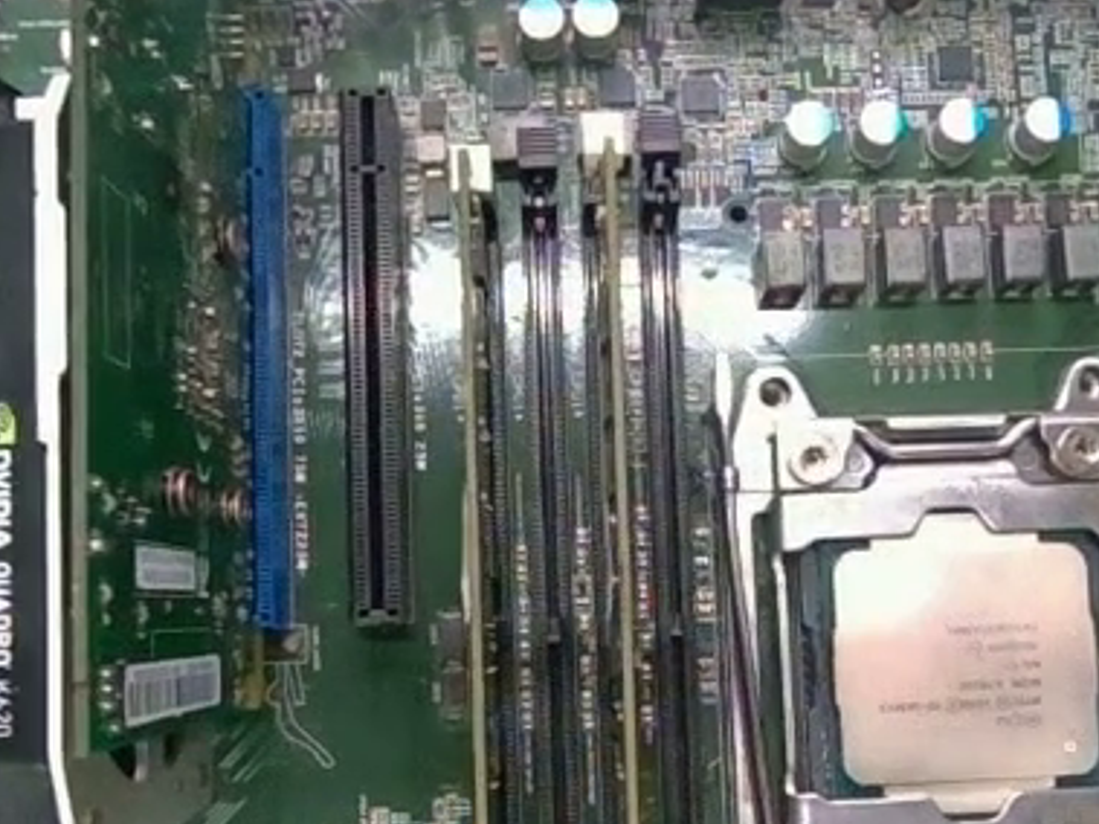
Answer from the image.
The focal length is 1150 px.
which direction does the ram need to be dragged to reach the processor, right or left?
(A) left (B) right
B
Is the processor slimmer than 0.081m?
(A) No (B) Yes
B
